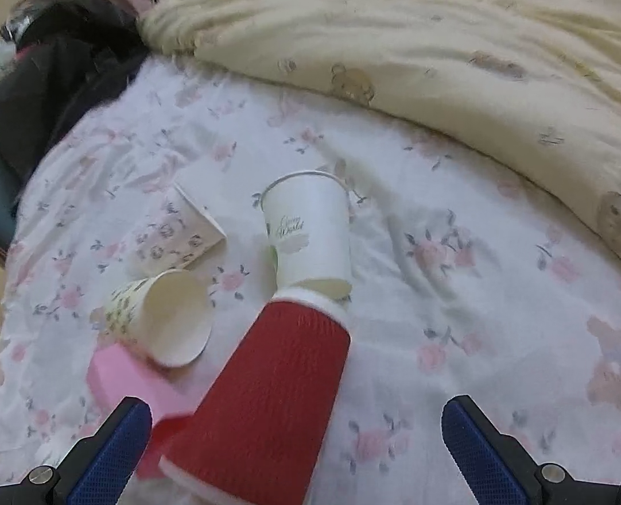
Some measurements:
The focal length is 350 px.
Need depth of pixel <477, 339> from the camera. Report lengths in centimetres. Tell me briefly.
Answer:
From where the picture was taken, pixel <477, 339> is about 21.3 centimetres away.
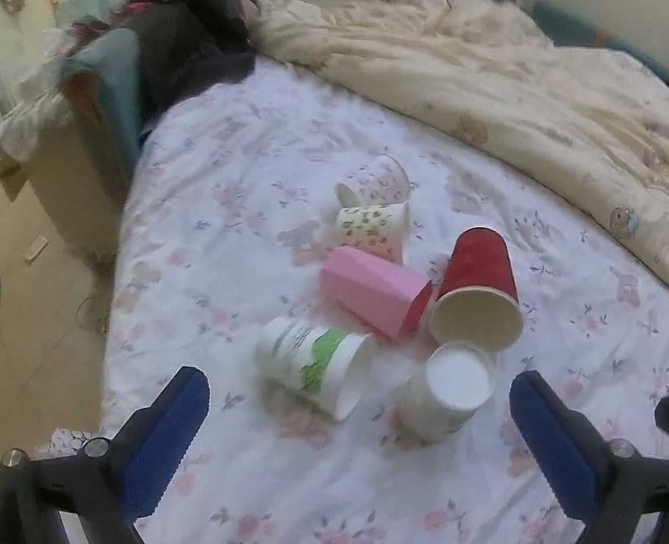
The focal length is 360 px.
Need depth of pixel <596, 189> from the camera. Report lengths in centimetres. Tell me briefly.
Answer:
From where the picture was taken, pixel <596, 189> is about 40.5 centimetres away.
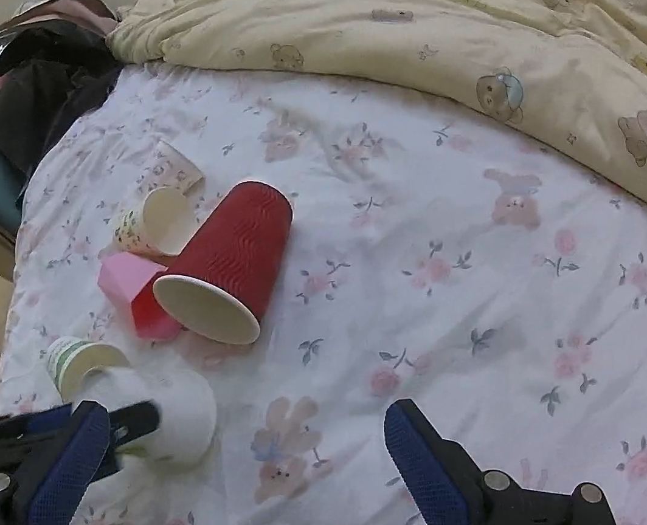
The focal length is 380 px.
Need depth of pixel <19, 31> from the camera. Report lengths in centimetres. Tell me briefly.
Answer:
From where the picture was taken, pixel <19, 31> is about 71.7 centimetres away.
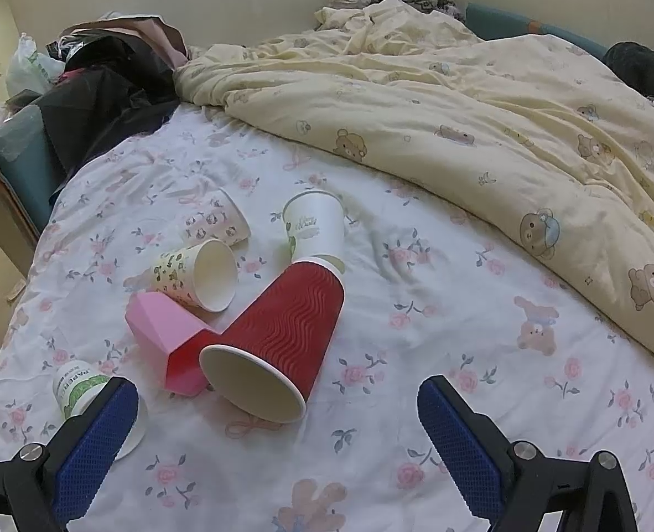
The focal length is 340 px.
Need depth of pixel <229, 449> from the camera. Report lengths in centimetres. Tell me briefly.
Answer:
From where the picture was taken, pixel <229, 449> is about 23.5 centimetres away.
